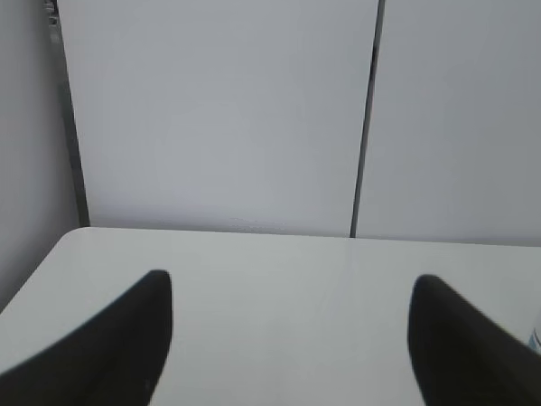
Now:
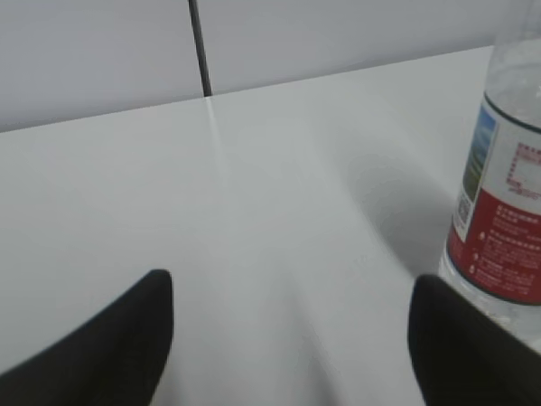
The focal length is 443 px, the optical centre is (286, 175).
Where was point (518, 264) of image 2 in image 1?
out of view
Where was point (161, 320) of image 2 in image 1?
on the gripper
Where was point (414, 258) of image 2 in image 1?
out of view
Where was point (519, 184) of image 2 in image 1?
out of view
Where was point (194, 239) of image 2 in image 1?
[338, 353]
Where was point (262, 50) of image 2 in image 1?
[401, 219]
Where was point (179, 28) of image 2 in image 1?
[347, 197]
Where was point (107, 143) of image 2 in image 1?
[287, 267]
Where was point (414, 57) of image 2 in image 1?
[525, 244]
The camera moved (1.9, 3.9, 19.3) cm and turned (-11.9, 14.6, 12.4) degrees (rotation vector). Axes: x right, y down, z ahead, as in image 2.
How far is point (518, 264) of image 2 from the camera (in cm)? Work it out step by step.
Match in image 1: out of view, so can't triangulate
Estimated depth ~ 18.2 cm
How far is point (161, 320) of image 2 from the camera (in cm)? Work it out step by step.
Match in image 1: it moves with the camera, so can't triangulate
Estimated depth ~ 10.8 cm
